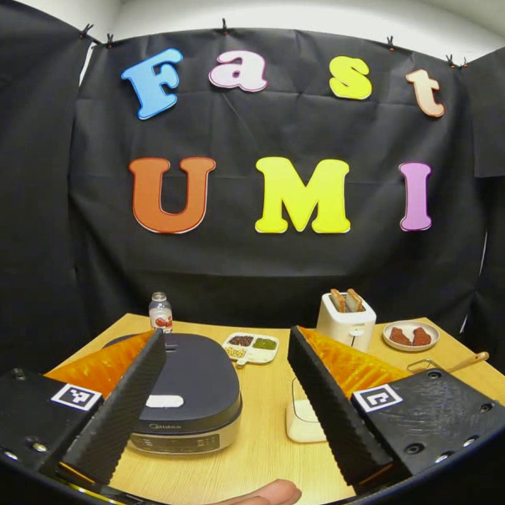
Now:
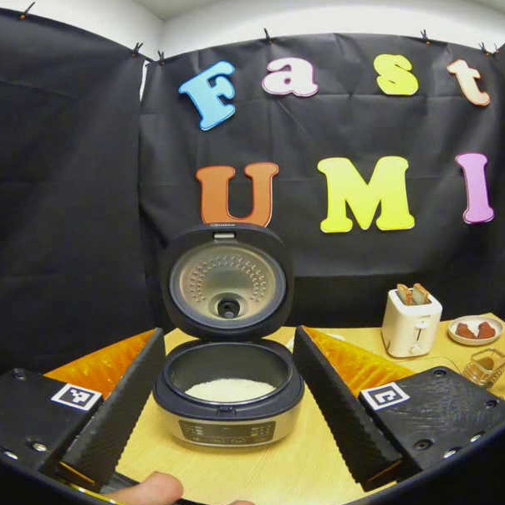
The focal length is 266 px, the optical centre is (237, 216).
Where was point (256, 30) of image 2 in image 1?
[214, 19]
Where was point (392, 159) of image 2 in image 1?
[333, 162]
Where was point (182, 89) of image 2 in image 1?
[125, 74]
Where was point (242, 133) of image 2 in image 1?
[180, 125]
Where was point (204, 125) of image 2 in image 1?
[142, 114]
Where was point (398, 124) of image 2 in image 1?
[344, 128]
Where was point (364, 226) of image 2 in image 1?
[300, 228]
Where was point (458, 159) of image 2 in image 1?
[401, 167]
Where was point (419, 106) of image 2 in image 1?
[368, 111]
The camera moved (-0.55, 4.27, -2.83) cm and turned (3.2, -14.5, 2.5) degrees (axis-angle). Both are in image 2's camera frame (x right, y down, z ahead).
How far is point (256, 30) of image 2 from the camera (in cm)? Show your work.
In image 1: (214, 19)
Lens distortion: too large to triangulate
Depth: about 96.1 cm
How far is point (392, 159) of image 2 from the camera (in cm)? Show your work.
In image 1: (333, 162)
Lens distortion: too large to triangulate
Depth: about 82.2 cm
